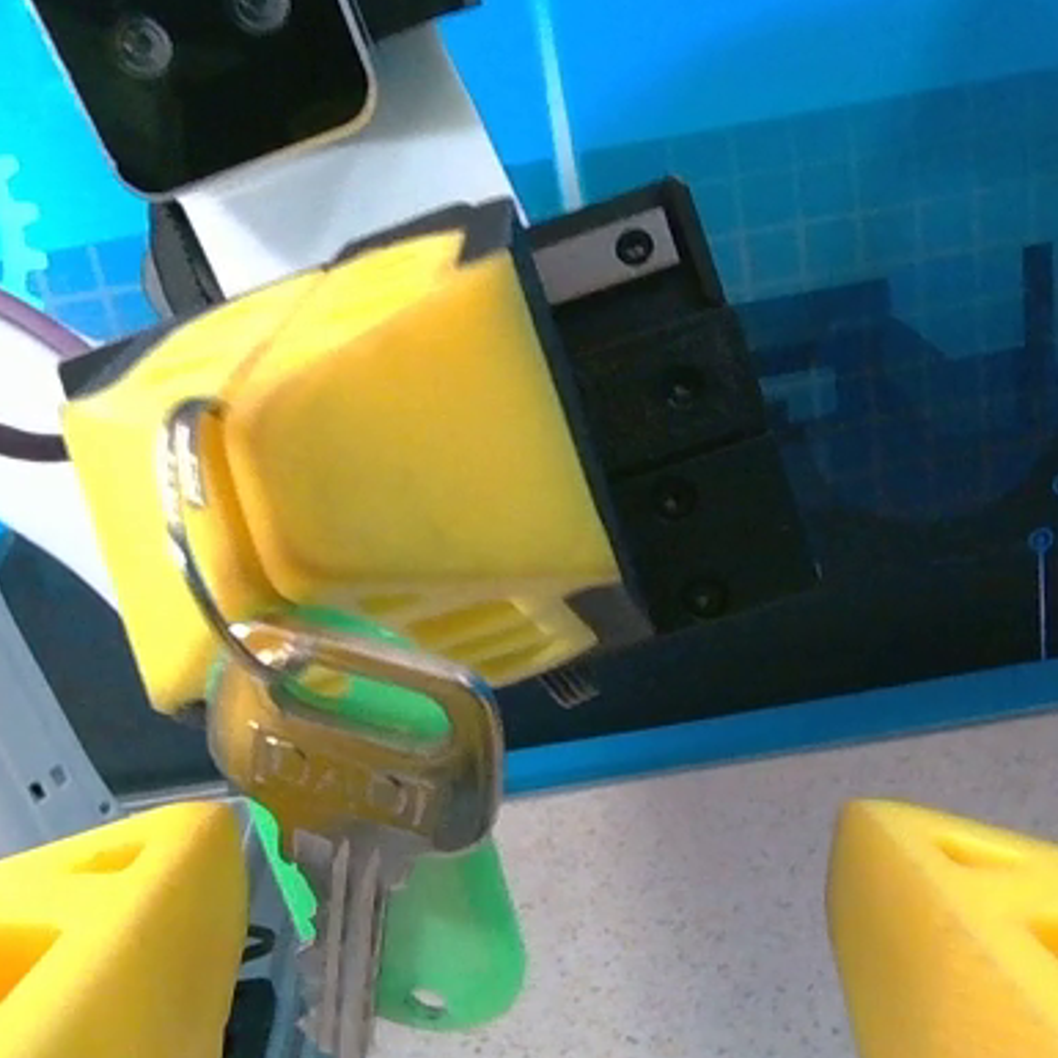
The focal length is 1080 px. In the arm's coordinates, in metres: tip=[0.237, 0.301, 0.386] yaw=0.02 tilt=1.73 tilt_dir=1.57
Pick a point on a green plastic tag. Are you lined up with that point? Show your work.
Green plastic tag: at (452, 927)
Spot straight below the gripper: (533, 855)
Offset right in the image ≈ -0.007 m
Offset up in the image ≈ -0.005 m
Image right, in the arm's axes = (cos(yaw), sin(yaw)) = (cos(0.02), sin(0.02)) = (1.000, 0.020)
Image up, in the arm's axes = (-sin(yaw), cos(yaw)) = (-0.020, 1.000)
Move = offset right * image right + offset up * image up = -0.007 * (1.000, 0.020) + (-0.005) * (-0.020, 1.000) = (-0.007, -0.005) m
Target = tip + move = (0.237, 0.301) + (-0.007, -0.005) = (0.230, 0.296) m
Length of the move = sqrt((-0.007)^2 + (-0.005)^2) = 0.009 m
Lined up (within 0.02 m)? 0.009 < 0.02, so yes
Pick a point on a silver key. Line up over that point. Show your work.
Silver key: at (350, 809)
Spot straight below the gripper: (533, 855)
Offset right in the image ≈ -0.013 m
Offset up in the image ≈ -0.007 m (measured parallel to the ground, though from here the point appears above the landing spot)
Image right, in the arm's axes = (cos(yaw), sin(yaw)) = (cos(0.02), sin(0.02)) = (1.000, 0.020)
Image up, in the arm's axes = (-sin(yaw), cos(yaw)) = (-0.020, 1.000)
Move = offset right * image right + offset up * image up = -0.013 * (1.000, 0.020) + (-0.007) * (-0.020, 1.000) = (-0.013, -0.007) m
Target = tip + move = (0.237, 0.301) + (-0.013, -0.007) = (0.224, 0.294) m
Length of the move = sqrt((-0.013)^2 + (-0.007)^2) = 0.015 m
Lined up before moving (within 0.02 m)? 0.015 < 0.02, so yes
